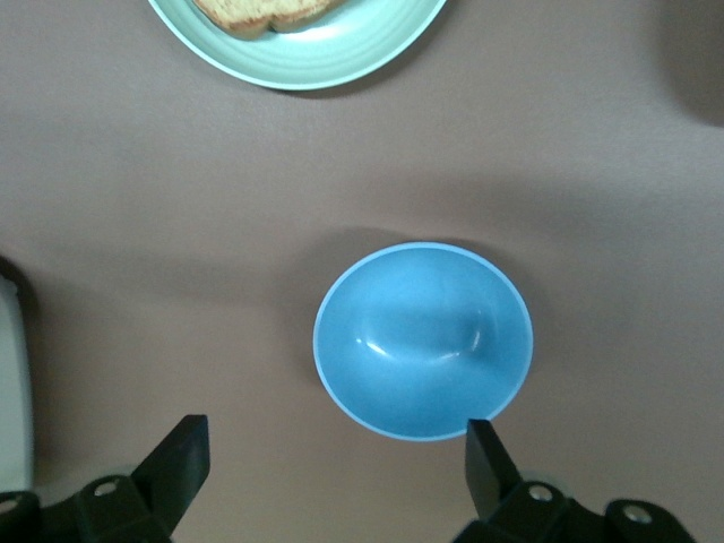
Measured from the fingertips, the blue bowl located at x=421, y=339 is 7 in away.
